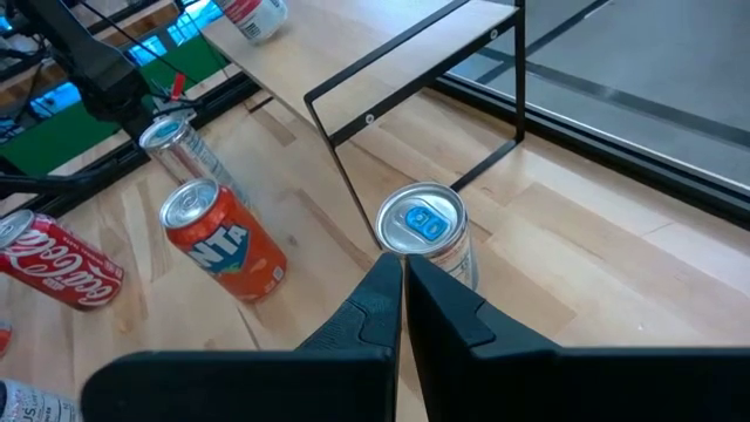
1. State the lateral offset of the blue-topped can located at (422, 229) with respect to the gripper tips.
Right by 0.016 meters.
2. if the hand moves 0.059 meters straight ahead, does it still fall short of the blue-topped can located at (422, 229)
(a) No
(b) Yes
(b)
